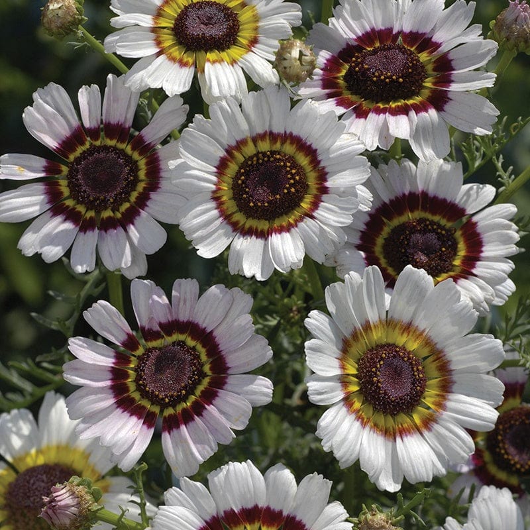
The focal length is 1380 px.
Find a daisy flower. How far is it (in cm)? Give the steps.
Position in the image: (401, 377)
Edges: (373, 267), (426, 480)
Span in pixels = √((426 − 373)² + (480 − 267)²) = 219 px
Real span ≈ 6.2 cm
Depth = focal length × real span / span in pixels = 1380 × 6.2 / 219 = 39.1 cm
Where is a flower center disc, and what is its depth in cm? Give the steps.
Position in the image: (385, 73)
Edges: (344, 75), (426, 71)
Span in pixels = √((426 − 344)² + (75 − 71)²) = 82 px
Real span ≈ 2.4 cm
Depth = focal length × real span / span in pixels = 1380 × 2.4 / 82 = 40.4 cm
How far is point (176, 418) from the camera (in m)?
0.394
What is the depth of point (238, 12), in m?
0.413
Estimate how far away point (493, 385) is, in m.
0.384
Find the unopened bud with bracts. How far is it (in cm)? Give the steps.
Position in the image: (295, 61)
Edges: (292, 39), (297, 82)
Span in pixels = √((297 − 292)² + (82 − 39)²) = 43 px
Real span ≈ 1.2 cm
Depth = focal length × real span / span in pixels = 1380 × 1.2 / 43 = 38.5 cm
